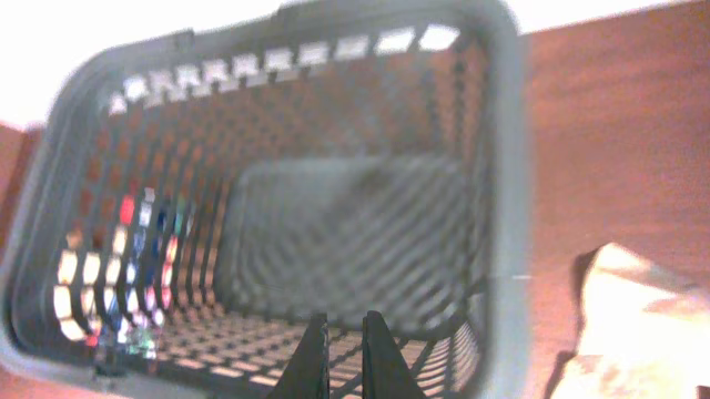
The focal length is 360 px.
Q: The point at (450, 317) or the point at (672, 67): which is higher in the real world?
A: the point at (450, 317)
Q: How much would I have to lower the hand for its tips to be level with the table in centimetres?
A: about 37.8 cm
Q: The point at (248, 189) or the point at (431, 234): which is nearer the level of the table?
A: the point at (431, 234)
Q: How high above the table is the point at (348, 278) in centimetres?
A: about 4.3 cm
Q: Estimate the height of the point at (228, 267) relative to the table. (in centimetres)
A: about 5.9 cm
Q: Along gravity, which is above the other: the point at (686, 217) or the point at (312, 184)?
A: the point at (312, 184)
